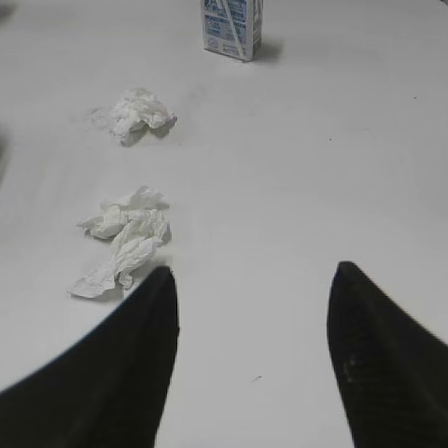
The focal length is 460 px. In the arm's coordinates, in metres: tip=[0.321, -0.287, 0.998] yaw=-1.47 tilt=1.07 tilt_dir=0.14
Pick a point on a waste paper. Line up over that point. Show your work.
Waste paper: pixel (126, 238)
Where the gripper would land: (277, 444)
Error right in the picture ≈ -0.113 m
Error up in the picture ≈ 0.150 m
Picture right, in the arm's axes = (cos(yaw), sin(yaw)) = (cos(-1.47), sin(-1.47)) = (0.101, -0.995)
Picture up, in the arm's axes = (-sin(yaw), cos(yaw)) = (0.995, 0.101)
Move = error right × picture right + error up × picture up = -0.113 × (0.101, -0.995) + 0.150 × (0.995, 0.101) = (0.138, 0.128) m
Goal = tip + move = (0.321, -0.287) + (0.138, 0.128) = (0.459, -0.159) m
Length of the move = √(0.138² + 0.128²) = 0.188 m
Already lined up (within 0.02 m)? 0.188 ≥ 0.02, so no
